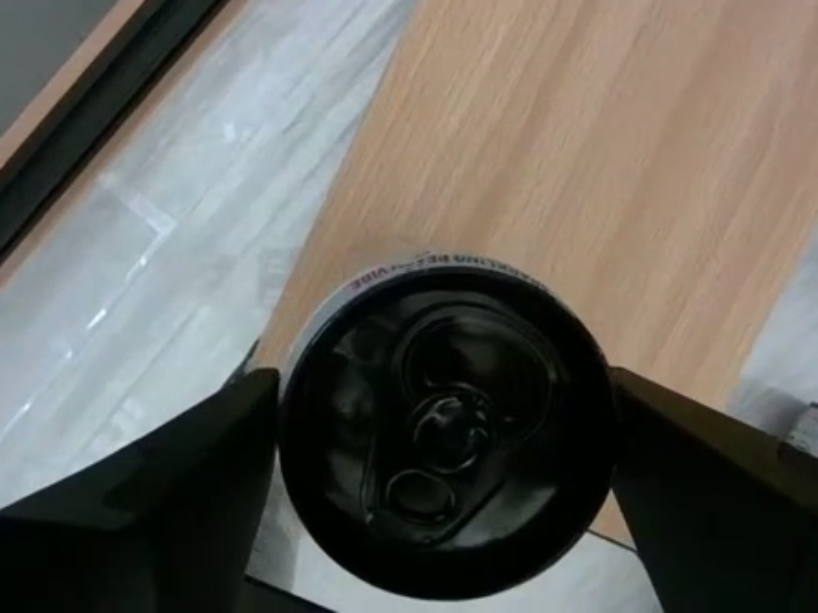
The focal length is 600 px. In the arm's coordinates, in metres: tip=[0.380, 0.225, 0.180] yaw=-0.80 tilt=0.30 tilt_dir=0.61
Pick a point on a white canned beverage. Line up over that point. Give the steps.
White canned beverage: pixel (446, 439)
Spot straight below the gripper: (430, 391)
Gap right in the picture ≈ 0.000 m
Gap up in the picture ≈ -0.004 m
Picture right, in the arm's axes = (cos(yaw), sin(yaw)) = (cos(-0.80), sin(-0.80)) = (0.697, -0.717)
Picture up, in the arm's axes = (-sin(yaw), cos(yaw)) = (0.717, 0.697)
Move = gap right · picture right + gap up · picture up = 0.000 · (0.697, -0.717) + (-0.004) · (0.717, 0.697) = (-0.003, -0.003) m
New position = tip + move = (0.380, 0.225) + (-0.003, -0.003) = (0.377, 0.222) m
Length of the move = √((-0.003)² + (-0.003)²) = 0.004 m
Already lined up (within 0.02 m)? 0.004 < 0.02, so yes
